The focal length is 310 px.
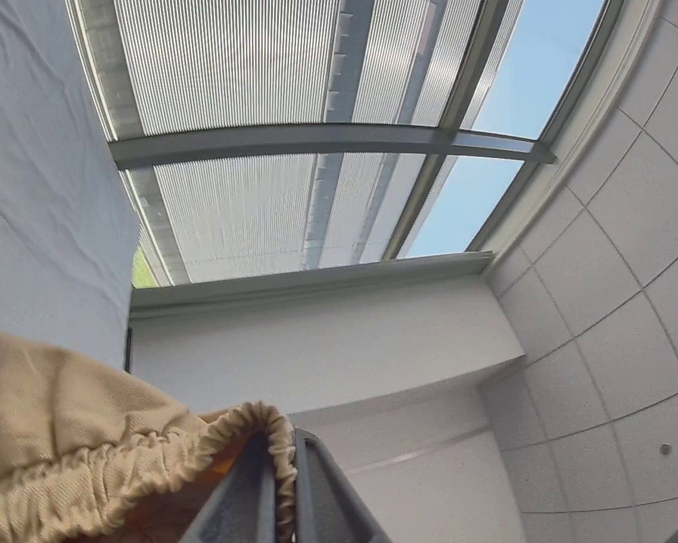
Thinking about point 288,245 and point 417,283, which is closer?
point 288,245

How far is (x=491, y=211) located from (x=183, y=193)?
7.024 ft

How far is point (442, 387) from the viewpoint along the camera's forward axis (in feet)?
7.264

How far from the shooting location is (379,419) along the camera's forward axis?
2.312m

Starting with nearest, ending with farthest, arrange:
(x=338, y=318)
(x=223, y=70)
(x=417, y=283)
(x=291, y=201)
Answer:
(x=223, y=70) → (x=291, y=201) → (x=338, y=318) → (x=417, y=283)

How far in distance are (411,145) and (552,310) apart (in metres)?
1.565

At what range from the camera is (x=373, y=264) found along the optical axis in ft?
7.132

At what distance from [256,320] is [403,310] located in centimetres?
105.2

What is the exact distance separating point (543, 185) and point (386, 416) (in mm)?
2047

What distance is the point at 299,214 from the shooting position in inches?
66.39

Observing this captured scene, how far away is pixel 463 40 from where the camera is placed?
1.192m

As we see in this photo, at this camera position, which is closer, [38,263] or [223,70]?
[38,263]

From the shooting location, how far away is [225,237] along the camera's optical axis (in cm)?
163.5

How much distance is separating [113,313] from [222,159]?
79.5 centimetres

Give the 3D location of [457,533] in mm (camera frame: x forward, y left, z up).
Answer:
(1959, -1046, -2052)

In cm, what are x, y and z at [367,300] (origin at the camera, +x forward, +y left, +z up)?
(223.0, -21.0, -20.3)

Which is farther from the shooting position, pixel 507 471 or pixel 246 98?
pixel 507 471

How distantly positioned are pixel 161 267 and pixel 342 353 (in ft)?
4.146

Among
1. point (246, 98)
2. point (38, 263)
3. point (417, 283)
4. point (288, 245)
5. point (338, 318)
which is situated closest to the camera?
point (38, 263)

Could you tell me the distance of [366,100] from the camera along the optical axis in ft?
4.426

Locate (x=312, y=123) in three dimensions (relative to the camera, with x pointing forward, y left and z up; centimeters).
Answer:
(136.4, 10.7, 69.9)

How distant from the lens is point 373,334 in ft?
6.875

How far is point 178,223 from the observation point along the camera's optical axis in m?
1.444
